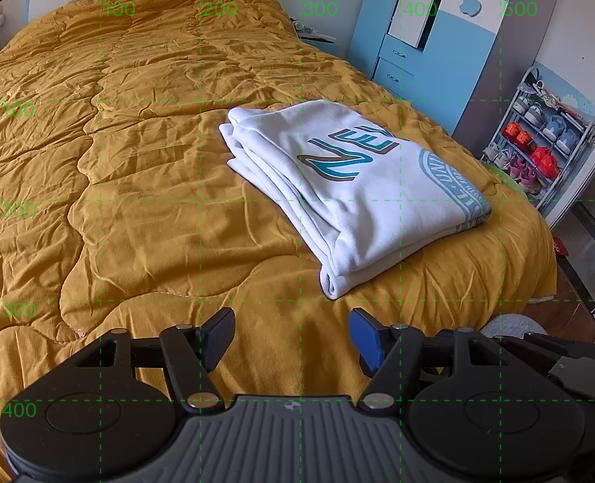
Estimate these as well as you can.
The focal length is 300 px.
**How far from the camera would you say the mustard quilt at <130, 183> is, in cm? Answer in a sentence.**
Looking through the camera, the mustard quilt at <130, 183> is about 28.4 cm away.

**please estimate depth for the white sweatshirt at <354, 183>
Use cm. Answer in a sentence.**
From the viewpoint of this photo, the white sweatshirt at <354, 183> is 30.3 cm away.

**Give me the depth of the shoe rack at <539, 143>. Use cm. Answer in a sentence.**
In this image, the depth of the shoe rack at <539, 143> is roughly 120.7 cm.

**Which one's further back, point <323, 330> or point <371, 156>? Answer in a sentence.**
For point <323, 330> versus point <371, 156>, the deeper object is point <371, 156>.

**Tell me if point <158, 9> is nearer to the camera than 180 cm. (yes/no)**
yes

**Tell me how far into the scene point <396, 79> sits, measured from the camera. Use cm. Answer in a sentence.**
The estimated depth of point <396, 79> from the camera is 163.8 cm.

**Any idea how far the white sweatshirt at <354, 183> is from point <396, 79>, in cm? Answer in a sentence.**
Measured point to point, the white sweatshirt at <354, 183> and point <396, 79> are 174.9 cm apart.

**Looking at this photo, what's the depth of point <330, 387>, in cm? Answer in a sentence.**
Looking through the camera, point <330, 387> is about 19.0 cm away.

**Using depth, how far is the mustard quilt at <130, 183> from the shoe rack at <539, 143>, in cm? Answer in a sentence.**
The actual distance between the mustard quilt at <130, 183> and the shoe rack at <539, 143> is close to 185.8 cm.

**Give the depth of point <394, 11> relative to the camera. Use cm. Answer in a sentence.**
From the lens, point <394, 11> is about 143.2 cm away.

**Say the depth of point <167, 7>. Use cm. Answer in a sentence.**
The distance from the camera to point <167, 7> comes out to 105.8 cm.

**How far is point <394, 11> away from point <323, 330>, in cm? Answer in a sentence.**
Taking depth into account, point <394, 11> and point <323, 330> are 206.6 cm apart.

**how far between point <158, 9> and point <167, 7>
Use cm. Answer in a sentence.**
The distance from point <158, 9> to point <167, 7> is 5.1 cm.

